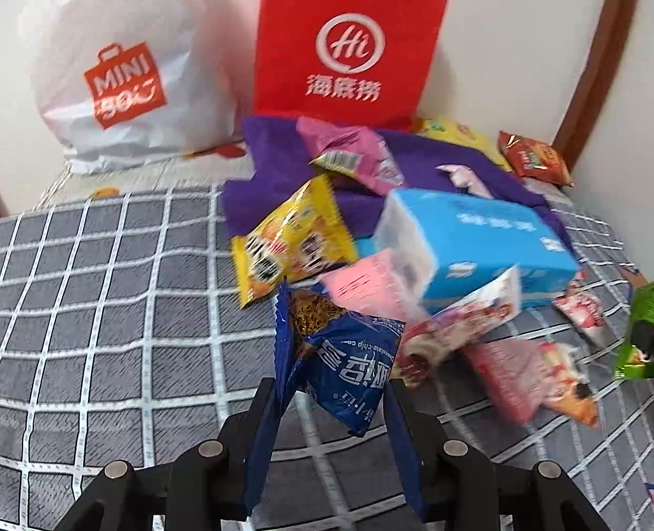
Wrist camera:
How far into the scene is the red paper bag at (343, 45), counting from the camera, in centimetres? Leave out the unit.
34.2
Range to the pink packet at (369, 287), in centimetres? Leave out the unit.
19.9
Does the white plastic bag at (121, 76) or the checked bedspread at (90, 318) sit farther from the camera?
white plastic bag
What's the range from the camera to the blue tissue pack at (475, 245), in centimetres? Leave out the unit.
19.7
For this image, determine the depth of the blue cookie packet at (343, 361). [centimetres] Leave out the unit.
11.2
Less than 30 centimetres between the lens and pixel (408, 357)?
yes
